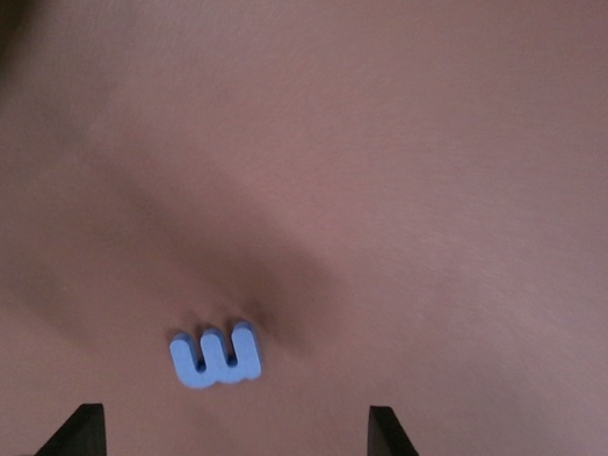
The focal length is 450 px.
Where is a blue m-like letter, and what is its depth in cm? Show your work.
Position in the image: (221, 367)
Edge pixels: (174, 363), (258, 348)
Apparent span = √((258 - 174)² + (363 - 348)²) = 85 px
True span ≈ 3.7 cm
Depth = focal length · true span / apparent span = 450 · 3.7 / 85 = 19.6 cm
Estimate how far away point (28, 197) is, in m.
0.182
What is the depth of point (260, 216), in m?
0.182
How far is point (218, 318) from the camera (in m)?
0.194
